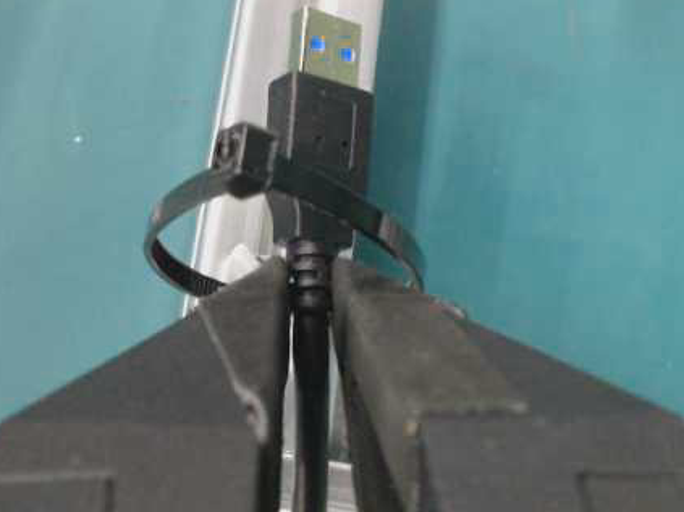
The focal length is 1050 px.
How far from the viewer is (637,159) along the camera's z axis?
10.36 inches

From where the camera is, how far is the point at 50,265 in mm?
218

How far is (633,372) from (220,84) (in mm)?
115

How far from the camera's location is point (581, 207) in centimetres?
25.5

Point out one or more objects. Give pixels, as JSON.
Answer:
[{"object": "wire", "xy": [311, 323]}]

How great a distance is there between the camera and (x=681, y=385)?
0.806ft

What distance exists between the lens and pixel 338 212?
159 mm

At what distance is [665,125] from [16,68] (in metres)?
0.16

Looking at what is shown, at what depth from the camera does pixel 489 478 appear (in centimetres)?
7.5

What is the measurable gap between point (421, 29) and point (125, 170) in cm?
8.3

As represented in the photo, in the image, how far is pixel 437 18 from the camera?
263mm

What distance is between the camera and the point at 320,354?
0.15 meters

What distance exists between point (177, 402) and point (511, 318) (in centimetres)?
16.4

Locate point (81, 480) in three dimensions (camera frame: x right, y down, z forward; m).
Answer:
(-0.018, 0.016, 0.073)

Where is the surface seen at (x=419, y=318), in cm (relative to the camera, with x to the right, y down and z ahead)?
(0.8, 0.7, 11.5)

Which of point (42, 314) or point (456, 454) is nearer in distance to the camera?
point (456, 454)

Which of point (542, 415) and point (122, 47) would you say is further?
point (122, 47)

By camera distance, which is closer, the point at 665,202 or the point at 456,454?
the point at 456,454
